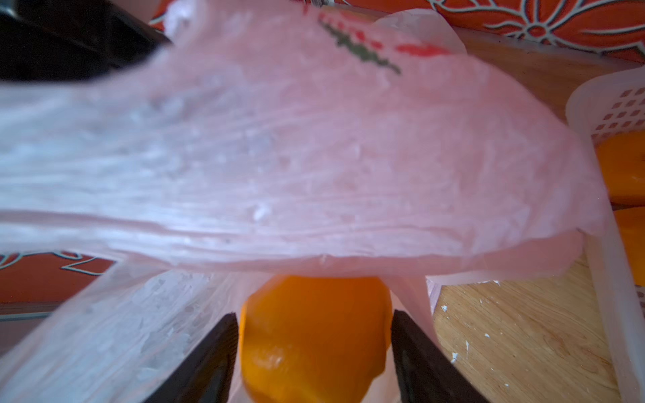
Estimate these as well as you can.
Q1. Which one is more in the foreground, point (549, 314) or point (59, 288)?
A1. Point (549, 314).

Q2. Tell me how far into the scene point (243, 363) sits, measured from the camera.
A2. Around 8.5 cm.

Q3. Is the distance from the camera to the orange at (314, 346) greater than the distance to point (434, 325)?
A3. No.

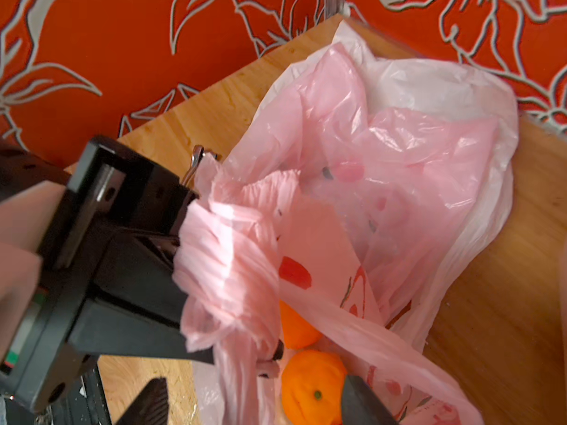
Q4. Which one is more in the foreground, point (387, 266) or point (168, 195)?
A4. Point (168, 195).

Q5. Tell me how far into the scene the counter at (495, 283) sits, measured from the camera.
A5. Around 39.9 cm.

